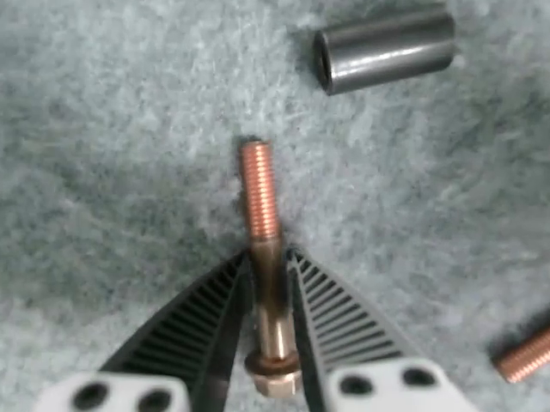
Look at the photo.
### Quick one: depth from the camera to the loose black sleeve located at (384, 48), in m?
0.10 m

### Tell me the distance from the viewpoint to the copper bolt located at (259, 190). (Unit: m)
0.11 m

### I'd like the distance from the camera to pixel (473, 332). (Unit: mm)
123 mm

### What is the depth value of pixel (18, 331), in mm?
123 mm

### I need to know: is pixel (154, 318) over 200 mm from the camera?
nope

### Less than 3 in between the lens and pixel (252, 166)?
nope

